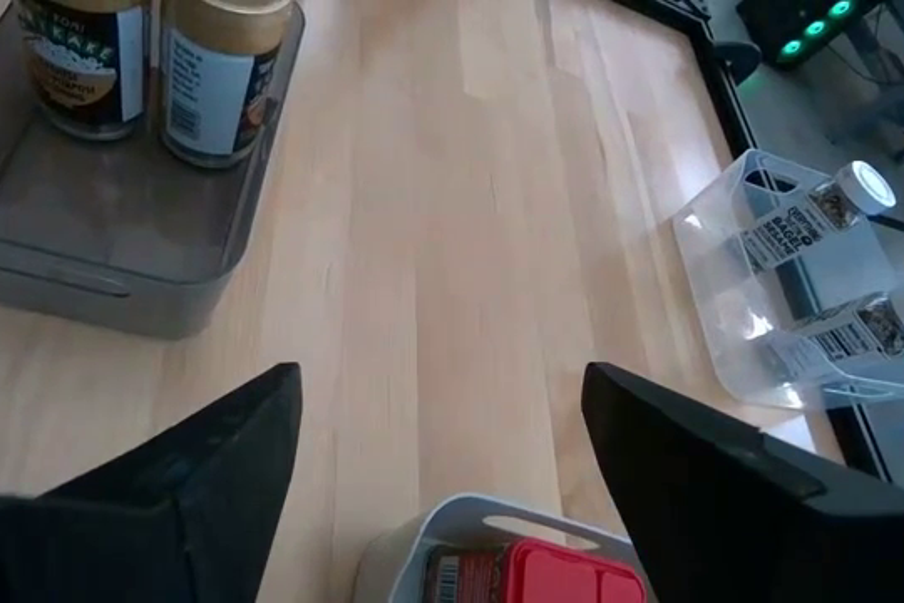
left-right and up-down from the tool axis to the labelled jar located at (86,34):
left 15.0 centimetres / up 8.2 centimetres
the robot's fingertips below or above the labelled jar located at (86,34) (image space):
below
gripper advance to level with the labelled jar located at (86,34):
17.5 centimetres
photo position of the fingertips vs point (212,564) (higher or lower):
higher
